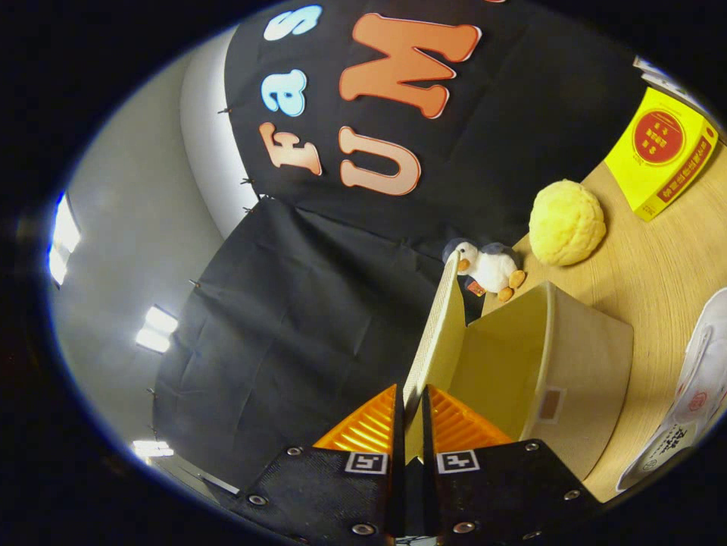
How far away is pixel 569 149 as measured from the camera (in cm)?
36.7

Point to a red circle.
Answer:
(663, 152)

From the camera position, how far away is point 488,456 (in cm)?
5.3

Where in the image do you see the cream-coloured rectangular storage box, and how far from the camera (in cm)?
(561,364), 13.2 cm

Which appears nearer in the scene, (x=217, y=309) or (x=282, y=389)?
(x=282, y=389)

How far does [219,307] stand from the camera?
3.592ft

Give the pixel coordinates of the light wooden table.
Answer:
(675, 258)

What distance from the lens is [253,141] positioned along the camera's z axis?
83.9cm

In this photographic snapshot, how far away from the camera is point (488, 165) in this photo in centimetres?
56.4

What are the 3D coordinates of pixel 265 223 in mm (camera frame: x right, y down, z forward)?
(-545, -308, 1265)

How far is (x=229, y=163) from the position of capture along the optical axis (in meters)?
1.147

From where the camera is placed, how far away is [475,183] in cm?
64.7

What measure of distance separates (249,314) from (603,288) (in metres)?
1.247

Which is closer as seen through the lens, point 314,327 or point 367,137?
point 367,137

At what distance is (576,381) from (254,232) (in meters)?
1.408

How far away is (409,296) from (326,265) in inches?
16.21

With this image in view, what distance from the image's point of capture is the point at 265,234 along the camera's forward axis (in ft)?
4.071

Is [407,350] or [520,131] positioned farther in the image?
[407,350]

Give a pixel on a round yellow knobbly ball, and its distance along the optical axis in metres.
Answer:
(568, 222), 0.280 metres

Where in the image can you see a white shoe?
(705,371)

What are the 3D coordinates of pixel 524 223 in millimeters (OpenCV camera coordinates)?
(524, -199, 684)

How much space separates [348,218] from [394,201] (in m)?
0.306
